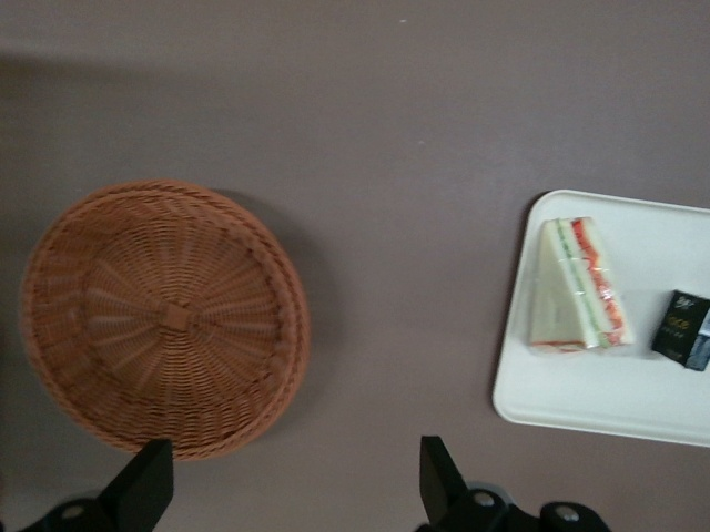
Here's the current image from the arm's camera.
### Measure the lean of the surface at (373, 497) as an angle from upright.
90°

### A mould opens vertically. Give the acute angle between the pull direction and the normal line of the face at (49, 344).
61°

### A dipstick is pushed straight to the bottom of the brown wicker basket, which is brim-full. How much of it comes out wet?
4.3 cm

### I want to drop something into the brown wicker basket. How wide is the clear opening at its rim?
27.3 cm

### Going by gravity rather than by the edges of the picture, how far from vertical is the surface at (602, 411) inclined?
89°

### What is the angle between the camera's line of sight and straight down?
9°

